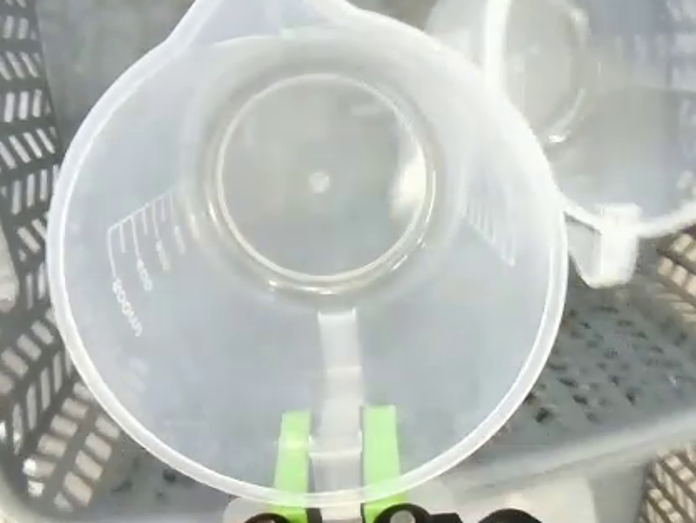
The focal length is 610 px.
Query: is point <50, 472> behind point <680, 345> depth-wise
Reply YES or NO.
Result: NO
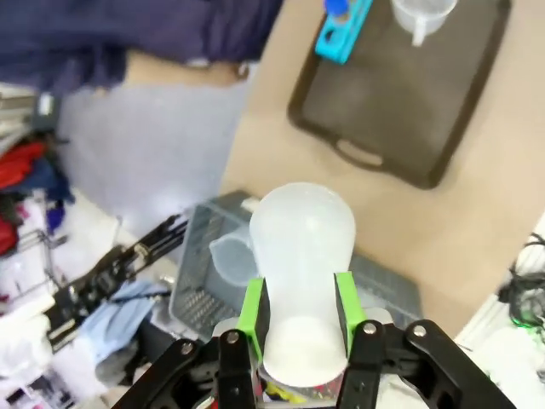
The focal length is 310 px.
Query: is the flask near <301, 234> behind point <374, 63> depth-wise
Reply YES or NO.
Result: NO
